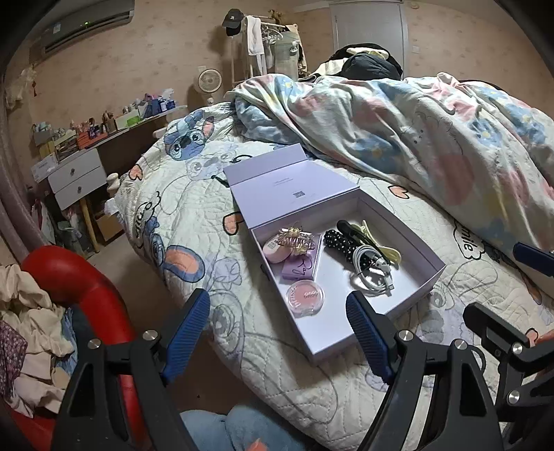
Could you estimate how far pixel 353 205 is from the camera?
1.301ft

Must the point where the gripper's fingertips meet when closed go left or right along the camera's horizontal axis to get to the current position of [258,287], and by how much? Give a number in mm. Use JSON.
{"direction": "left", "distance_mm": 26}

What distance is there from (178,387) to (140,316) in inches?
15.51

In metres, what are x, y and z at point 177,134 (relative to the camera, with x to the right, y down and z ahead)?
(-0.345, -0.353, 0.630)

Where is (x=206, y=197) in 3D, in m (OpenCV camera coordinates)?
(-0.170, -0.090, 0.494)

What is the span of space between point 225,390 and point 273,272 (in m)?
0.58

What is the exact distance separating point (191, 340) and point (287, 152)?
54.1 cm

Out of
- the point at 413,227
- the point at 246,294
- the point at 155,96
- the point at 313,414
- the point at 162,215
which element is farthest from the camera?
the point at 155,96

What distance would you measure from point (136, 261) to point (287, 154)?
1.06 m

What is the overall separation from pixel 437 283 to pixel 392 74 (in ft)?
2.60

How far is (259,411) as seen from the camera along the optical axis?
0.697ft

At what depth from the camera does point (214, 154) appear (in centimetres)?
65.1

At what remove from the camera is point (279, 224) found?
1.176 ft

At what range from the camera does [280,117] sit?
657 mm

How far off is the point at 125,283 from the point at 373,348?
1.25 m

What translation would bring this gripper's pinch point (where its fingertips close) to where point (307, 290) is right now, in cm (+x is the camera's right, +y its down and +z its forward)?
(4.6, 4.6, 16.7)

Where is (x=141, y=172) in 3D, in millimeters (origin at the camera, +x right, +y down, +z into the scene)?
(-411, -191, 535)

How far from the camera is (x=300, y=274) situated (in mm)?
314

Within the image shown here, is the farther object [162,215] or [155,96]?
[155,96]

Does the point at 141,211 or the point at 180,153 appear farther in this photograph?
the point at 180,153

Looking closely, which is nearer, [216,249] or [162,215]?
[216,249]

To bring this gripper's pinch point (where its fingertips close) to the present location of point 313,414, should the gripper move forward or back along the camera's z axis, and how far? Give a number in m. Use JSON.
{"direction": "forward", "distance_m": 0.049}

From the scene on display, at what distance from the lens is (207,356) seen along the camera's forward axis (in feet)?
2.27

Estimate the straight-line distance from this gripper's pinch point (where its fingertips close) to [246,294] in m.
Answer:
0.19

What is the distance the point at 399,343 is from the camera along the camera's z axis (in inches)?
2.58

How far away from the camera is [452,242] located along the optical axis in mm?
325

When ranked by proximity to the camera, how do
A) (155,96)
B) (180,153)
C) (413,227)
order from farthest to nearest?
(155,96) > (180,153) > (413,227)
